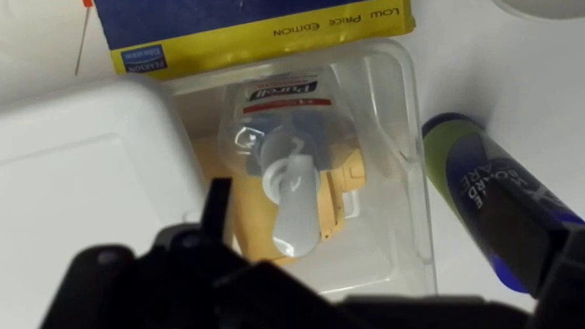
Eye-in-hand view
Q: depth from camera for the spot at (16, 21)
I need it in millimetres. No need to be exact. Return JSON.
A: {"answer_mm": 300}
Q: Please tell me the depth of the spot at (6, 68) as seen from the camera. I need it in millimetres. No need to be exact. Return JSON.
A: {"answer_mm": 314}
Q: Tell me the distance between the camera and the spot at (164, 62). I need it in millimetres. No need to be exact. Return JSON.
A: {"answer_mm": 280}
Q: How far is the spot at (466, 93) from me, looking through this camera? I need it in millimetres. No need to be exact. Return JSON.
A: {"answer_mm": 355}
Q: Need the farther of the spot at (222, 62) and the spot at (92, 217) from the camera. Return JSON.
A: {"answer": "spot at (222, 62)"}
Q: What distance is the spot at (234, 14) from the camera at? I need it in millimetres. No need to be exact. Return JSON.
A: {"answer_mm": 270}
